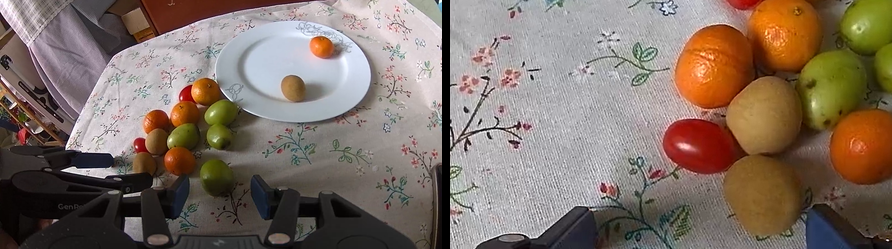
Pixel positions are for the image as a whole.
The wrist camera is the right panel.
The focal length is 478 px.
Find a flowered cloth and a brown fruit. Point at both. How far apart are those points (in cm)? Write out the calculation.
Flowered cloth: pixel (498, 16), depth ≈ 21.1 cm
Brown fruit: pixel (764, 194), depth ≈ 15.4 cm
Gap in the image plane ≈ 13.8 cm
Depth gap = 21.1 - 15.4 = 5.7 cm
Distance = sqrt(gap in the image plane^2 + depth gap^2) = sqrt(13.8^2 + 5.7^2) = 14.9 cm
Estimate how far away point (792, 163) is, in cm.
18.0
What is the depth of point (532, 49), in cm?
20.3
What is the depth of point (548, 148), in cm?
17.9
